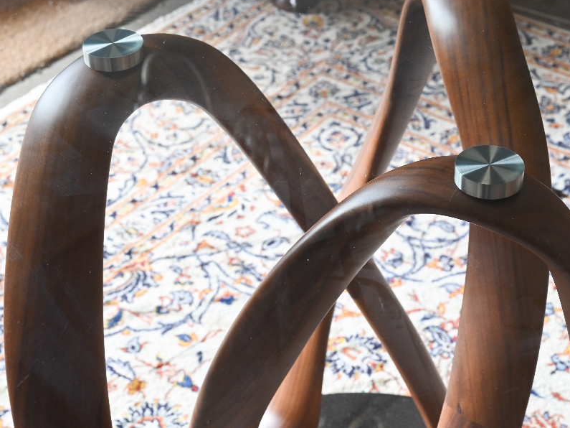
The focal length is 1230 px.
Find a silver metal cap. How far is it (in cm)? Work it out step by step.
Pixel: (489, 172)
Opposite edges: (454, 169), (523, 174)
Apparent size = sqrt((523 - 454)^2 + (174 - 169)^2) = 69 px
Real size: about 6.0 cm
Depth = focal length * real size / apparent size = 1230 * 6.0 / 69 = 107.0 cm
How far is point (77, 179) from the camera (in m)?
1.24
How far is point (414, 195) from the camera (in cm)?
107.2
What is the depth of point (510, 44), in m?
1.39
